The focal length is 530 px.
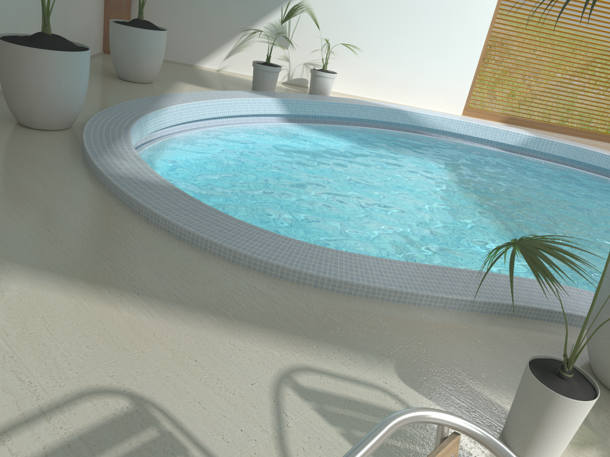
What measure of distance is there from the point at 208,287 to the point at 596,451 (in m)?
1.77

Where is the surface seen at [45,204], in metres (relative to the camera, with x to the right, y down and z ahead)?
(-1.49, -0.13, 3.03)

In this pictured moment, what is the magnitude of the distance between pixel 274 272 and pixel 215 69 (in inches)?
246

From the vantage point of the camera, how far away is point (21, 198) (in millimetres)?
3041

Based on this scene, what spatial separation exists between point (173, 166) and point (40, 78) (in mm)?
1269

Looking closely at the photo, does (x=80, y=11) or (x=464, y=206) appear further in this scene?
(x=80, y=11)

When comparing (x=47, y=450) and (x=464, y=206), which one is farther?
(x=464, y=206)

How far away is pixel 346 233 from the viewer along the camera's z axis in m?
4.13

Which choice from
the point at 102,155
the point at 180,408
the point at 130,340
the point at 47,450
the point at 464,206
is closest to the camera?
the point at 47,450

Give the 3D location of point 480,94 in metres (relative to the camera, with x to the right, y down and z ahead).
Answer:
(5.30, -4.04, 15.96)

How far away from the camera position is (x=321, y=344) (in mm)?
2325

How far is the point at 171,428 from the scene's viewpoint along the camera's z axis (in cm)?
174

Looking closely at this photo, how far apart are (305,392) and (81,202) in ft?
6.25

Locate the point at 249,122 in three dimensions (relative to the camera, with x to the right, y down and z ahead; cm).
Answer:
(-70, -134, 670)

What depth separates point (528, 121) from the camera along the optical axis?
356 inches

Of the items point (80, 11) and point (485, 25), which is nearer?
point (80, 11)

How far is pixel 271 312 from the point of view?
248cm

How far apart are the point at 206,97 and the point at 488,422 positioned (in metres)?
4.93

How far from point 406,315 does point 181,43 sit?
6.76 meters

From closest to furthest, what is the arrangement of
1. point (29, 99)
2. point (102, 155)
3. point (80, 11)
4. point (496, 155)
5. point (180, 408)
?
1. point (180, 408)
2. point (102, 155)
3. point (29, 99)
4. point (80, 11)
5. point (496, 155)

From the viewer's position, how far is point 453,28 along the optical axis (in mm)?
8182

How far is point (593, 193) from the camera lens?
6817 millimetres

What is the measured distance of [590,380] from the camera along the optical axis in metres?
1.91
